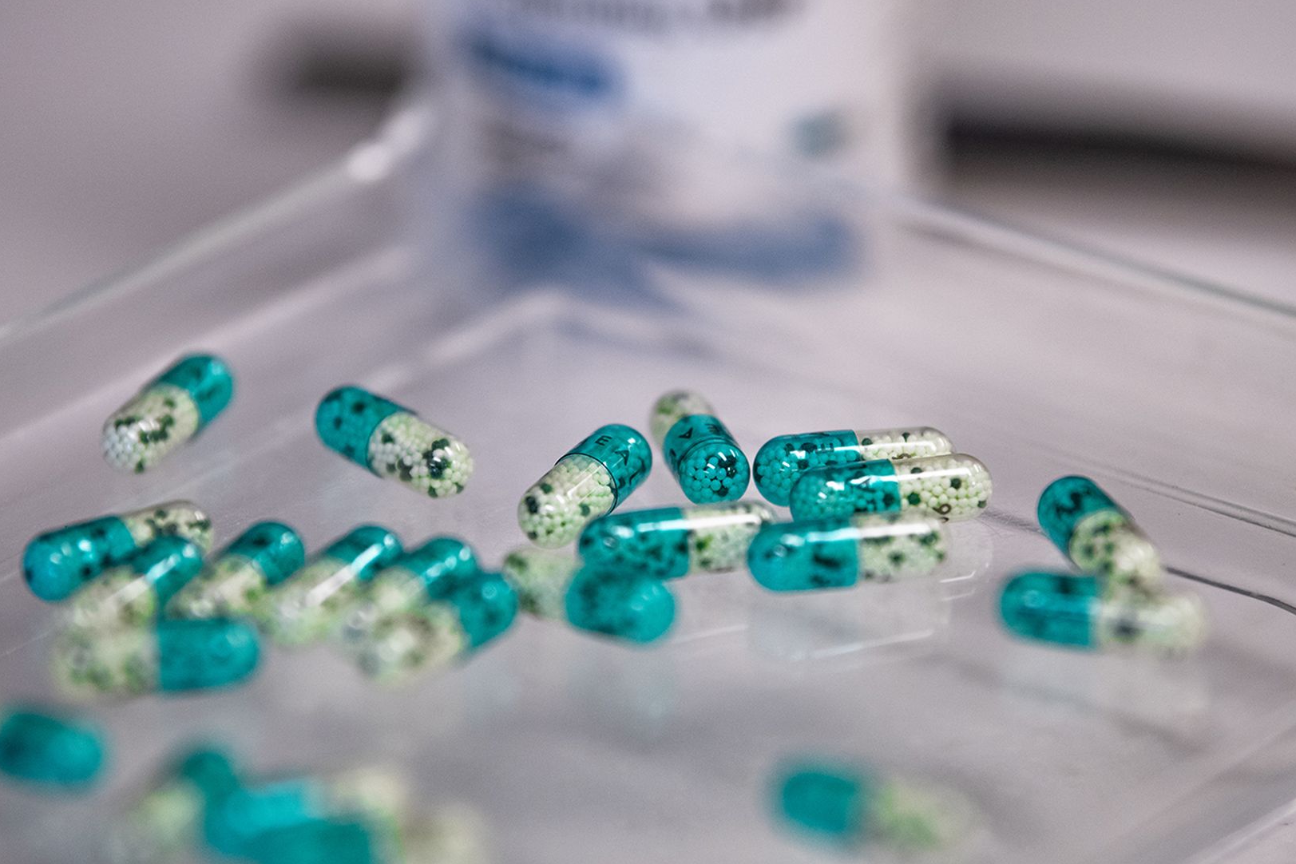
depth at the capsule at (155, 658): 22 centimetres
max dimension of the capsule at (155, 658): 2 centimetres
